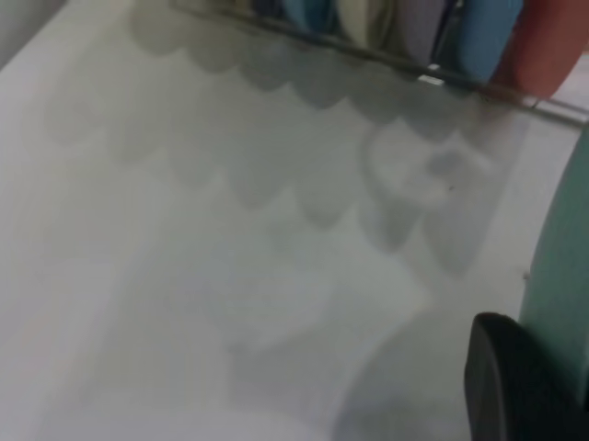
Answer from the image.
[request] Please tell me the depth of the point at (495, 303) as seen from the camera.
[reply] It's about 30.3 centimetres away.
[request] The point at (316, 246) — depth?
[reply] Its depth is about 30.9 centimetres.
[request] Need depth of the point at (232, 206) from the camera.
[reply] Roughly 31.7 centimetres.
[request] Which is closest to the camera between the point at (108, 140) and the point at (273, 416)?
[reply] Going with the point at (273, 416).
